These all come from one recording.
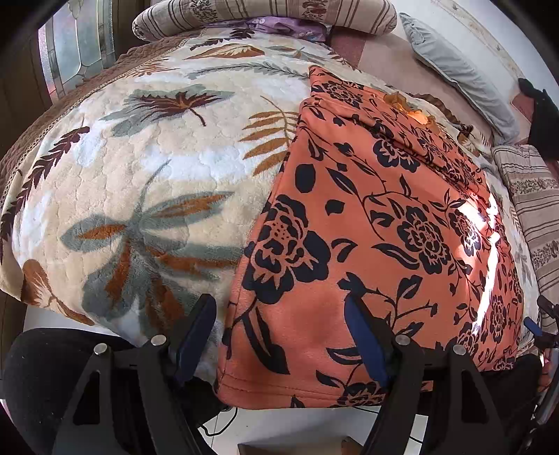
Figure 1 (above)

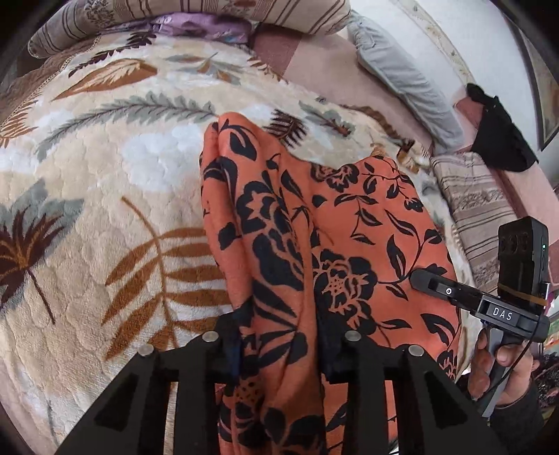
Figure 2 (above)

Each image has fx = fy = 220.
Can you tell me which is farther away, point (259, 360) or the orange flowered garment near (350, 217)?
orange flowered garment near (350, 217)
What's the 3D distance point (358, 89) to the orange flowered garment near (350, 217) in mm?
520
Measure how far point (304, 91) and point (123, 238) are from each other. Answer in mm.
488
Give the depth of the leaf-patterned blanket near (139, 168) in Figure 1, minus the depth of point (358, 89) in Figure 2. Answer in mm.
-315
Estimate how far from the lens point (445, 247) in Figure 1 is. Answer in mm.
173
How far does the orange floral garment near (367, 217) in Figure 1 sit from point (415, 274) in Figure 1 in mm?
63
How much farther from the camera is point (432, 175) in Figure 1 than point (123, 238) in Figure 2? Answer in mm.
90
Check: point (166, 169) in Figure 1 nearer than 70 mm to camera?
no
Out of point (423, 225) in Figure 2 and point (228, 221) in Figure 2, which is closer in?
point (228, 221) in Figure 2
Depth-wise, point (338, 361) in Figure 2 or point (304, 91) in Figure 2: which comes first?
point (338, 361) in Figure 2
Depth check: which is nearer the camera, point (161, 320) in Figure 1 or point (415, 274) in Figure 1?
point (161, 320) in Figure 1
